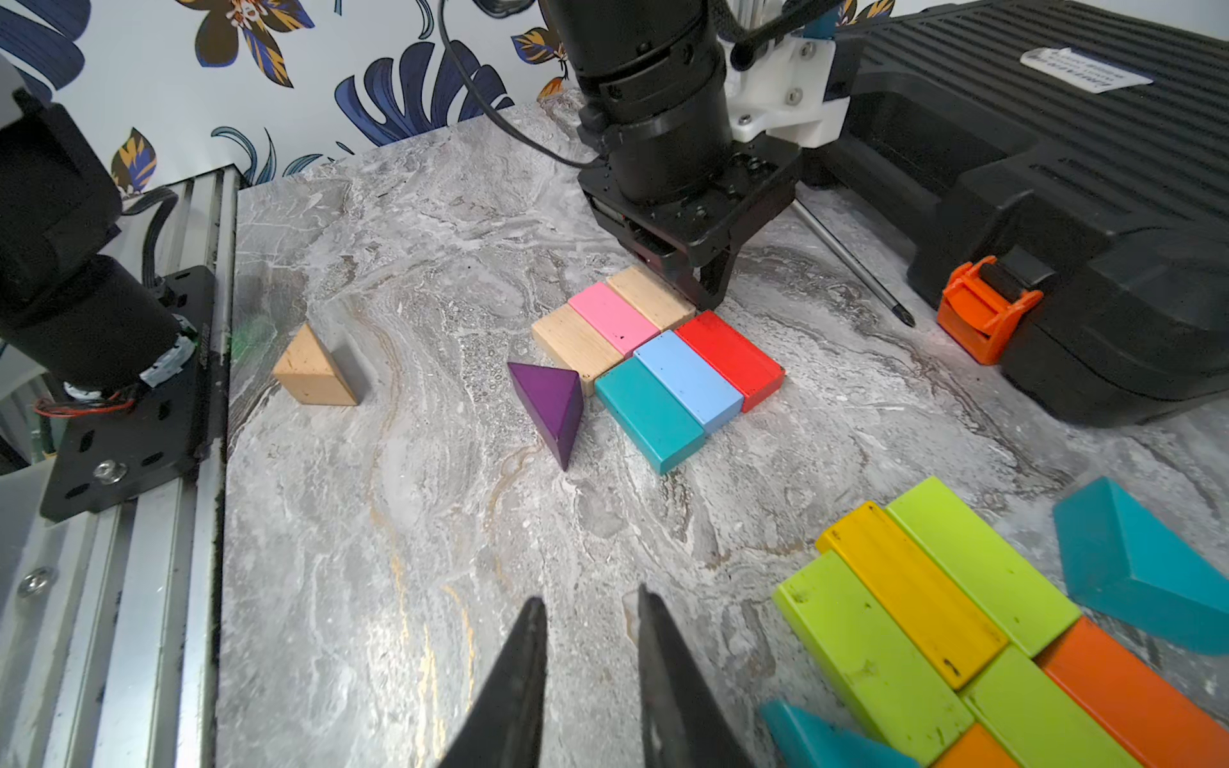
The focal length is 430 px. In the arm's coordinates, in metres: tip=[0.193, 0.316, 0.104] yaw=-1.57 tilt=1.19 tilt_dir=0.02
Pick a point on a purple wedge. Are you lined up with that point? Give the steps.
Purple wedge: pixel (551, 405)
Spot straight below the gripper: (610, 691)
Offset right in the image ≈ -0.028 m
Offset up in the image ≈ 0.108 m
Image right, in the arm's axes = (cos(yaw), sin(yaw)) = (cos(-1.57), sin(-1.57)) = (0.001, -1.000)
Image up, in the arm's axes = (-sin(yaw), cos(yaw)) = (1.000, 0.001)
Move = offset right × image right + offset up × image up = -0.028 × (0.001, -1.000) + 0.108 × (1.000, 0.001) = (0.108, 0.028) m
Goal = tip + move = (0.193, 0.316) + (0.108, 0.028) = (0.301, 0.344) m
Distance to move = √(0.108² + 0.028²) = 0.112 m
Lined up (within 0.02 m)? 0.112 ≥ 0.02, so no
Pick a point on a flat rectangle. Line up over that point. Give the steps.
Flat rectangle: pixel (654, 362)
Spot straight below the gripper: (610, 691)
Offset right in the image ≈ 0.027 m
Offset up in the image ≈ 0.145 m
Image right, in the arm's axes = (cos(yaw), sin(yaw)) = (cos(-1.57), sin(-1.57)) = (0.001, -1.000)
Image up, in the arm's axes = (-sin(yaw), cos(yaw)) = (1.000, 0.001)
Move = offset right × image right + offset up × image up = 0.027 × (0.001, -1.000) + 0.145 × (1.000, 0.001) = (0.145, -0.027) m
Goal = tip + move = (0.193, 0.316) + (0.145, -0.027) = (0.338, 0.289) m
Distance to move = √(0.145² + (-0.027)²) = 0.147 m
Lined up before the move (within 0.02 m)? 0.147 ≥ 0.02, so no
